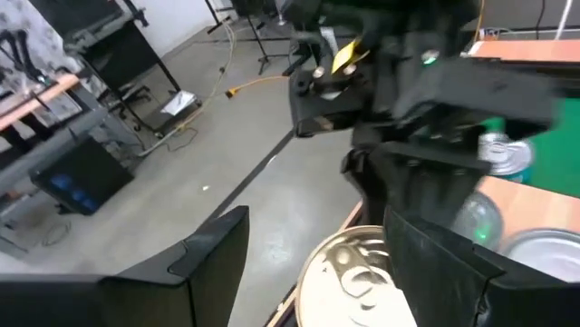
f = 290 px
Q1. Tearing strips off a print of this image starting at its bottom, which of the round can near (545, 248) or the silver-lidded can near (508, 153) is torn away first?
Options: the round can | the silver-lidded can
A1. the round can

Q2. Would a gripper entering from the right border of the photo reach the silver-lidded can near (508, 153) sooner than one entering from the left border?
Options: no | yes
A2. yes

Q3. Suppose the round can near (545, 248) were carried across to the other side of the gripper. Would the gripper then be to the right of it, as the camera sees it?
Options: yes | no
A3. yes

